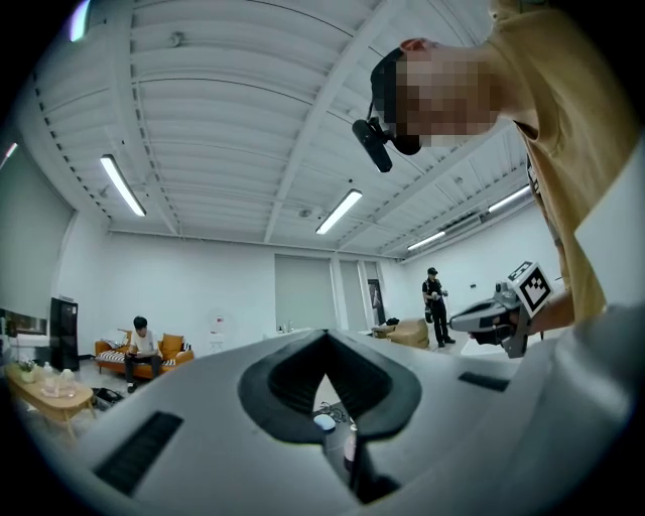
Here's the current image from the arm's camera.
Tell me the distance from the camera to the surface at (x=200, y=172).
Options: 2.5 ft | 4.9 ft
4.9 ft
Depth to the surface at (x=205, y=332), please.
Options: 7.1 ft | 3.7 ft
7.1 ft
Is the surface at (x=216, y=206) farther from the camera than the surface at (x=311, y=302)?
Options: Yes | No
No
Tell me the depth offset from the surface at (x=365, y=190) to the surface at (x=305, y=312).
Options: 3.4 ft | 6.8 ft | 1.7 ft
3.4 ft
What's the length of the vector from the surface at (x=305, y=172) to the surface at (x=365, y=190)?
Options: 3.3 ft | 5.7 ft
3.3 ft
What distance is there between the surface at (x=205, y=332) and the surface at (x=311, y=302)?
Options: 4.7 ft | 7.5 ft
7.5 ft
